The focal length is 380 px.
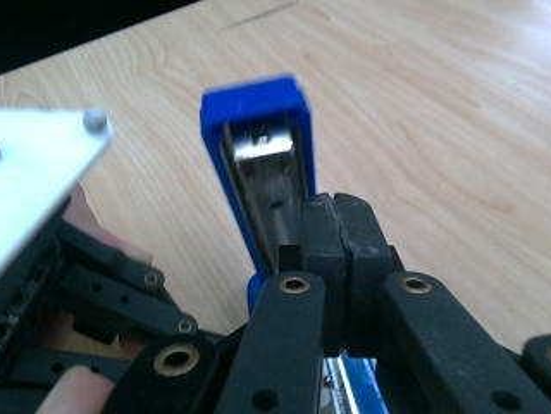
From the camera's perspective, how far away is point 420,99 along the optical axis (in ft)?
0.910

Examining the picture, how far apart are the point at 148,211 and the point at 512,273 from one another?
0.216 m

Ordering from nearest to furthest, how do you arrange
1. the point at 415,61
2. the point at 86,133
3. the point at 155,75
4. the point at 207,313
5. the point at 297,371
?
the point at 297,371 < the point at 86,133 < the point at 207,313 < the point at 415,61 < the point at 155,75

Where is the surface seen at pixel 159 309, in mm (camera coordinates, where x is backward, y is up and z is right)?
(-140, -38, -42)

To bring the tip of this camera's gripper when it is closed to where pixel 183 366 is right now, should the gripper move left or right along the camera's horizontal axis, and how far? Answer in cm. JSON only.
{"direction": "left", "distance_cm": 3.1}

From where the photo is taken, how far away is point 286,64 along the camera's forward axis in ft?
1.065

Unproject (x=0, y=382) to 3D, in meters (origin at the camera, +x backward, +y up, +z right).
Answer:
(-0.110, -0.049, -0.076)

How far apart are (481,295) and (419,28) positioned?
0.261m

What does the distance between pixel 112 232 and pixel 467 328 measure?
225mm

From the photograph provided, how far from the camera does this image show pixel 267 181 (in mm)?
125

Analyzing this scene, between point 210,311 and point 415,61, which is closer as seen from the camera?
point 210,311

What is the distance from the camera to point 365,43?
1.083ft

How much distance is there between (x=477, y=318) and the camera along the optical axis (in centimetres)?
17.8

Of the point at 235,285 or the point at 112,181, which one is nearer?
the point at 235,285

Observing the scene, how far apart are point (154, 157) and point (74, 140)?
0.188 meters

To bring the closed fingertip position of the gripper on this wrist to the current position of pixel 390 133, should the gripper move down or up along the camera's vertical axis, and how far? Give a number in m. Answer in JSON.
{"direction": "up", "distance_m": 0.058}

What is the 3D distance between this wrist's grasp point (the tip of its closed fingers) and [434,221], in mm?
128

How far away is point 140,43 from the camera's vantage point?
374 mm

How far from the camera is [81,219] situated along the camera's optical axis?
0.151 meters

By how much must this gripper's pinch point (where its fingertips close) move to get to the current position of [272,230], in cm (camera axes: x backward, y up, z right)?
(-2.1, -0.2, -1.8)

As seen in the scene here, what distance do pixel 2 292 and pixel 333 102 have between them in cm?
23.9

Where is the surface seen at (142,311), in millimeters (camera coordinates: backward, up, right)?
(-137, -37, -47)

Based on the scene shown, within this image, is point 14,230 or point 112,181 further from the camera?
point 112,181

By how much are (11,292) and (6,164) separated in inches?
1.99

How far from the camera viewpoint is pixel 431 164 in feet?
0.783

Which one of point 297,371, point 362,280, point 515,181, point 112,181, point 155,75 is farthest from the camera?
point 155,75

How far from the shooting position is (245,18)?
1.253ft
